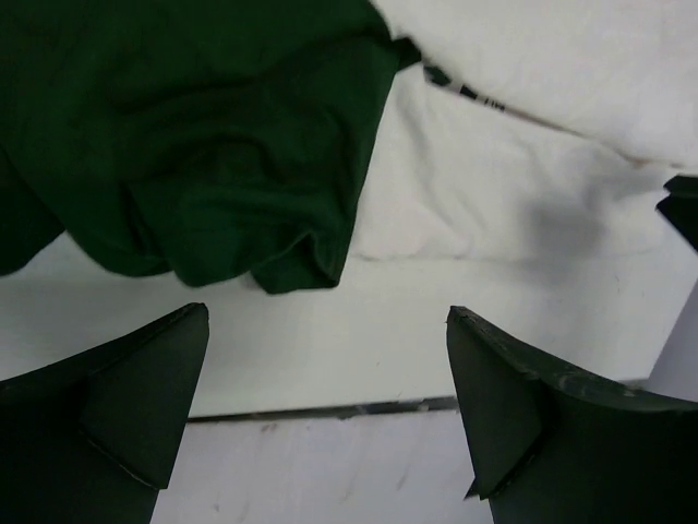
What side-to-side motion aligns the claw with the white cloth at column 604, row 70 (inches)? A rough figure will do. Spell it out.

Right: nine inches.

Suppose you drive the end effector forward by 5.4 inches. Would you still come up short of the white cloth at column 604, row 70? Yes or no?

Yes.

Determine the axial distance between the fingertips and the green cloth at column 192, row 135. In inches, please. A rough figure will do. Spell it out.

Four inches.

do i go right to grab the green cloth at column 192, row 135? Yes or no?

No.

